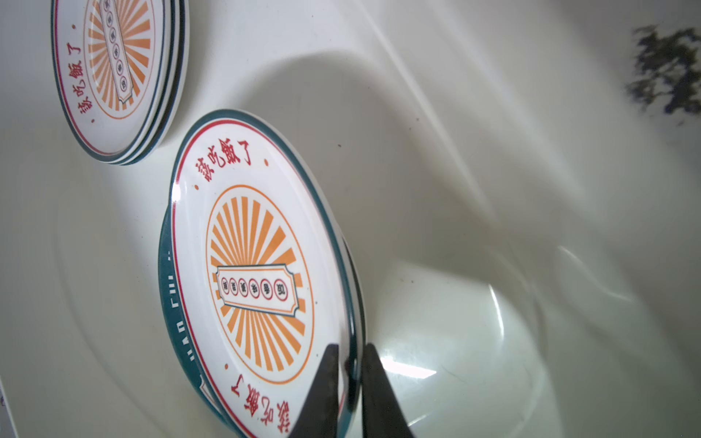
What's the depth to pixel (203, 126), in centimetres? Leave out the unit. 13.7
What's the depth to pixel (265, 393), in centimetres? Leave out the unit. 15.4
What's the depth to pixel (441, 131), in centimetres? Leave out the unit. 10.9
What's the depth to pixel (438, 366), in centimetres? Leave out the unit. 12.3
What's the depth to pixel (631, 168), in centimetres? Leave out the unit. 8.9
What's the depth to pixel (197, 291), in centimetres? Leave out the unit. 18.7
